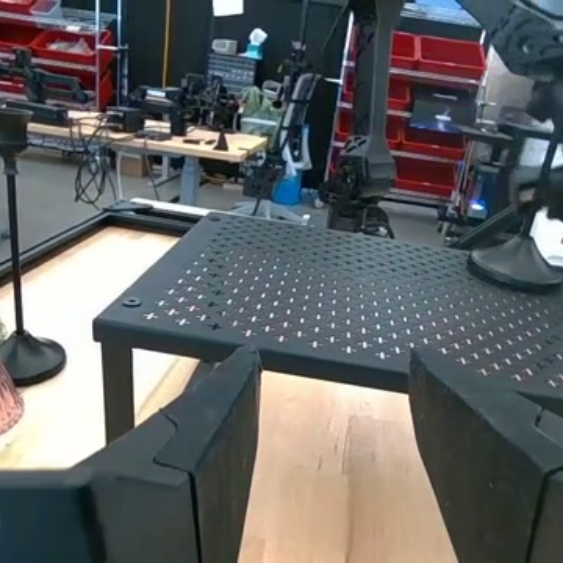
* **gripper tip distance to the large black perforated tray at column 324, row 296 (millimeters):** 190
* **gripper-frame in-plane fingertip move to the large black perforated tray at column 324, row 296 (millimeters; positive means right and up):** (8, -52)
